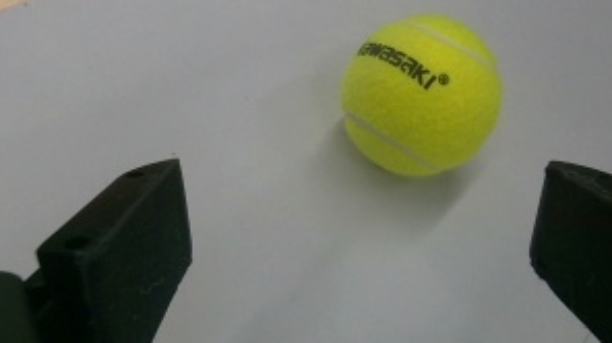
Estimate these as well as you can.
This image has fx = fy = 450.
Measured across, the yellow Kawasaki tennis ball comes to 0.062 meters.
